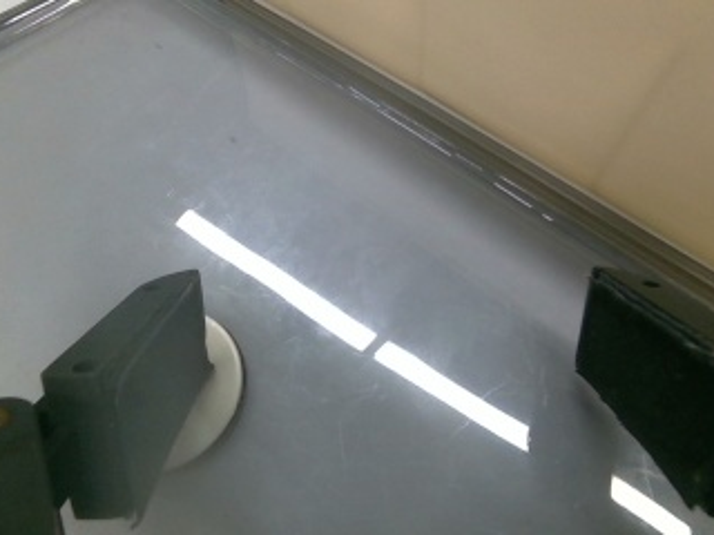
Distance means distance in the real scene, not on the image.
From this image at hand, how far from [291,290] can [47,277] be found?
0.063 m

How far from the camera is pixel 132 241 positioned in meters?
0.126

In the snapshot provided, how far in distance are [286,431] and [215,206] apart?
6.3 centimetres

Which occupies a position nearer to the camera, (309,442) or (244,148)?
(309,442)

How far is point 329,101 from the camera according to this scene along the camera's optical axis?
14.9 cm

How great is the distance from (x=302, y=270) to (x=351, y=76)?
6.9 cm

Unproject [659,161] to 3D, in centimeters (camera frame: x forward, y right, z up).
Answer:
(10.4, 6.5, 2.3)

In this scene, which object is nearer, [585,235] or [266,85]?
[585,235]

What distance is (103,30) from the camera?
0.553 feet

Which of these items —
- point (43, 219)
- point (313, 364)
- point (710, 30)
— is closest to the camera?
point (710, 30)

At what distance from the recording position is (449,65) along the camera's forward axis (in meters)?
0.129

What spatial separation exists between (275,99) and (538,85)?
7.8cm

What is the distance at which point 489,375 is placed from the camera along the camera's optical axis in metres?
0.107

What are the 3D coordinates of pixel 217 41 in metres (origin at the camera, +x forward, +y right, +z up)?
(0.164, -0.048, 0.077)

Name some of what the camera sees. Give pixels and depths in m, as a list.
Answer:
- small white disc [217, 386]: 0.104 m
- tray [101, 143]: 0.143 m

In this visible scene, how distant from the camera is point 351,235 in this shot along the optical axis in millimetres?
125

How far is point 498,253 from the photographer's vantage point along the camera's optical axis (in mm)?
122

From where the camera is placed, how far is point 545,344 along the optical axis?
0.110 metres
